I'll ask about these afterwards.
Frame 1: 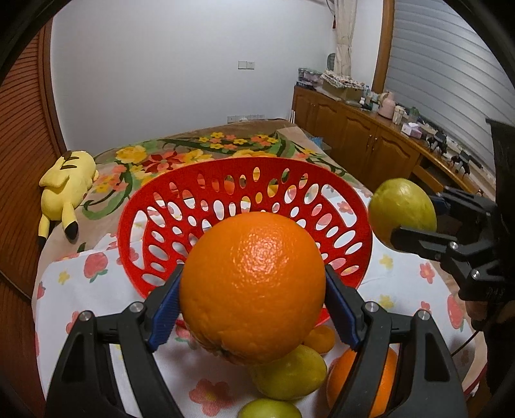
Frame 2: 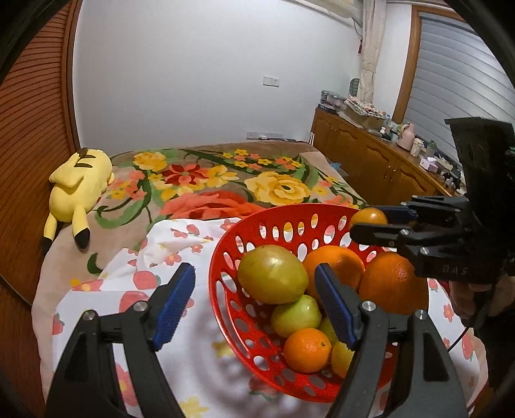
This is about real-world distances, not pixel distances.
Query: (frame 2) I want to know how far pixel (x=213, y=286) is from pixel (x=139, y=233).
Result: 603 mm
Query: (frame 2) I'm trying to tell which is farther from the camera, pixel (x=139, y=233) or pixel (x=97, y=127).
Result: Pixel (x=97, y=127)
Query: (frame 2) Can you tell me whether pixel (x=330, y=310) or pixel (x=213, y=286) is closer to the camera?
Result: Pixel (x=330, y=310)
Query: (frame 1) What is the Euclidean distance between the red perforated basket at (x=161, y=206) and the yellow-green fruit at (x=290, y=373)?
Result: 216 mm
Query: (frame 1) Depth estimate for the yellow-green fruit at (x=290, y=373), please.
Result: 114 mm
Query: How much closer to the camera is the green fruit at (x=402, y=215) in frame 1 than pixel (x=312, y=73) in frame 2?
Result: 1536 mm
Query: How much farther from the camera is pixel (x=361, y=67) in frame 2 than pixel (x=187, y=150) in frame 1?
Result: 573 mm
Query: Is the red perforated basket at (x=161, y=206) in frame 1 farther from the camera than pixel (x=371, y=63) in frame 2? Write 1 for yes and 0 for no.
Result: 0
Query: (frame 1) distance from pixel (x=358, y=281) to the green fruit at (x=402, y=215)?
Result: 62 mm
